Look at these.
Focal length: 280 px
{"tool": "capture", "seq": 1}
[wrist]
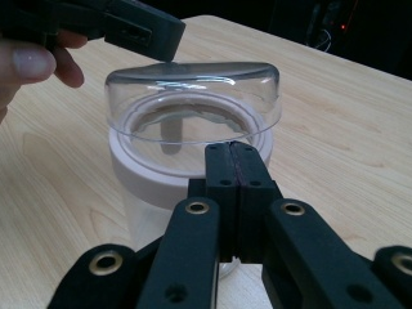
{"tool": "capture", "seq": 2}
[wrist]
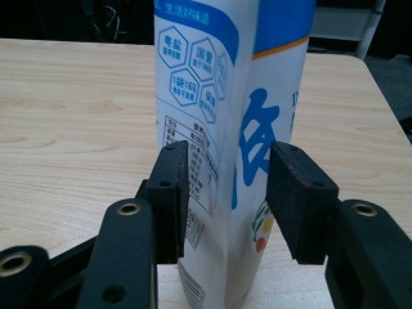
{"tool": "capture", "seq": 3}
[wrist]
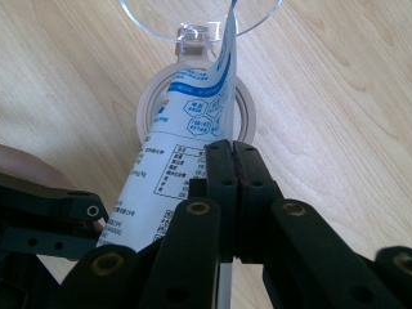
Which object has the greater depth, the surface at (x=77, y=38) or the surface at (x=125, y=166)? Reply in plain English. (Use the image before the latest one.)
The surface at (x=77, y=38) is the farther one.
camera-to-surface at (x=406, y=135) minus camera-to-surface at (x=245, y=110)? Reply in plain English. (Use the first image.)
7.3 in farther.
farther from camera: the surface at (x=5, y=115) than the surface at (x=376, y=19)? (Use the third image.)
no
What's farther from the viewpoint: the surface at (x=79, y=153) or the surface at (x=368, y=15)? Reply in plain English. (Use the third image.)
Looks like the surface at (x=368, y=15).
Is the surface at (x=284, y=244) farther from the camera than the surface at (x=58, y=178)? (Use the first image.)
no
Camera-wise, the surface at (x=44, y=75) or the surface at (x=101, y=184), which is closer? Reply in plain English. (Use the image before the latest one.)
The surface at (x=101, y=184) is in front.
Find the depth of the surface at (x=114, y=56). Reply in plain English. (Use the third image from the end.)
Around 16.7 in.
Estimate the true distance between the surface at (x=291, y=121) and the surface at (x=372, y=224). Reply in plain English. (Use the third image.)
Looks like 5.6 in.
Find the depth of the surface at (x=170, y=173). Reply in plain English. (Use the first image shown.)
Looks like 3.8 in.
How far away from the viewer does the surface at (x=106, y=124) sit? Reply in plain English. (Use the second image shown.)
Close to 11.5 in.
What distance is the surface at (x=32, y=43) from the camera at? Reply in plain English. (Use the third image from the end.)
Its depth is about 5.1 in.
